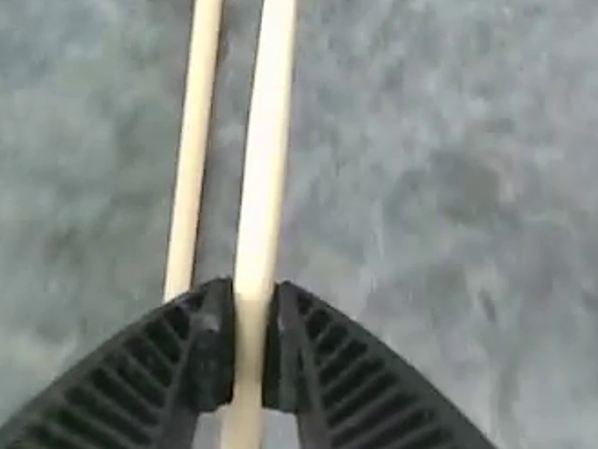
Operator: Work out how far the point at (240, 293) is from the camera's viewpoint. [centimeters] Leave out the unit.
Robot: 13.5
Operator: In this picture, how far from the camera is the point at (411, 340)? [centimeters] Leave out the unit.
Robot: 19.6
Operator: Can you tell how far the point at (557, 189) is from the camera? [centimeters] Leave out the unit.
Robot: 18.9
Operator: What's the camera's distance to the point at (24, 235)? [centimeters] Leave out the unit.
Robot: 19.6
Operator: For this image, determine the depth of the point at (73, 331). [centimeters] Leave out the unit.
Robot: 19.9
